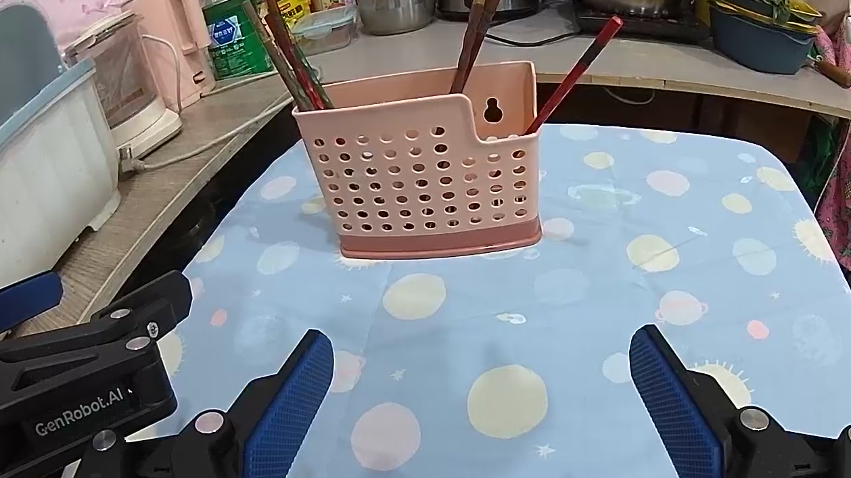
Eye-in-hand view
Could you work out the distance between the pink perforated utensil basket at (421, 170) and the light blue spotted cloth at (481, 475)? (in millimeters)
218
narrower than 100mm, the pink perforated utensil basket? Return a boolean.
false
